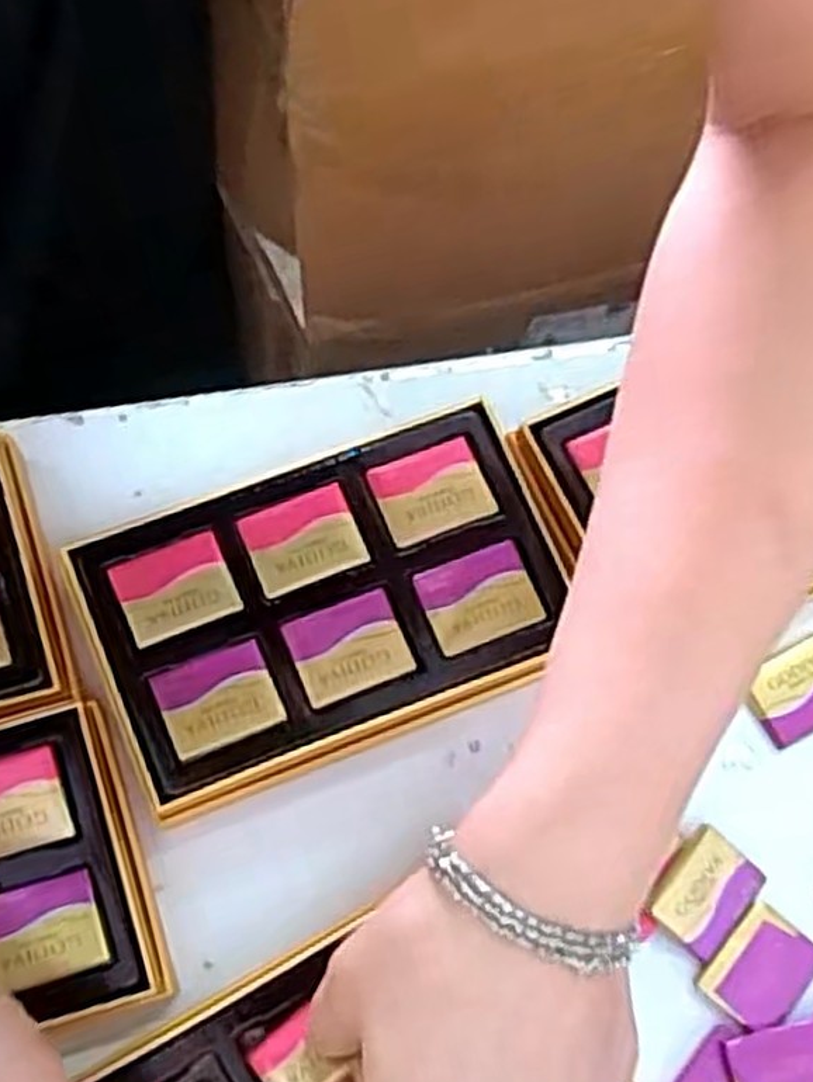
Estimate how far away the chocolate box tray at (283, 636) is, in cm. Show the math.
Edges: (108, 688), (546, 525)
Real span: about 17.1 cm
Span in pixels = sqrt((546 - 108)^2 + (688 - 525)^2) = 467 px
Focal length: about 1060 px
Depth = focal length * real span / span in pixels = 1060 * 17.1 / 467 = 38.8 cm
